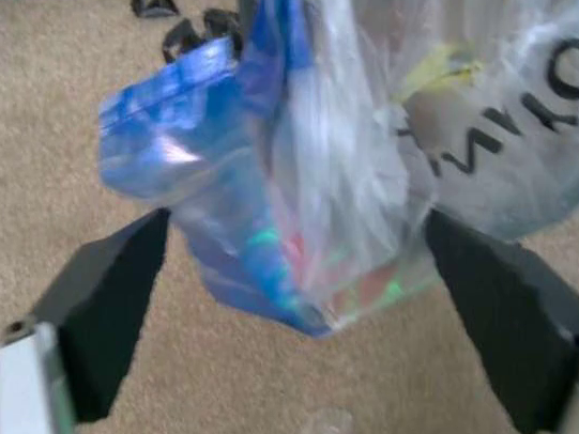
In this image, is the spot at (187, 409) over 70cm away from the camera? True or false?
false

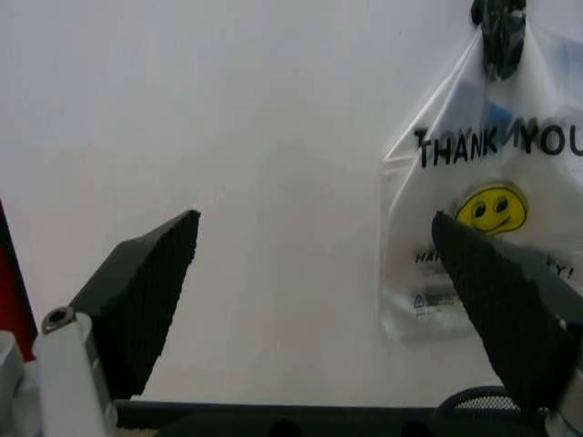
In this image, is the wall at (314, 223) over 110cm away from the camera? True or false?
false

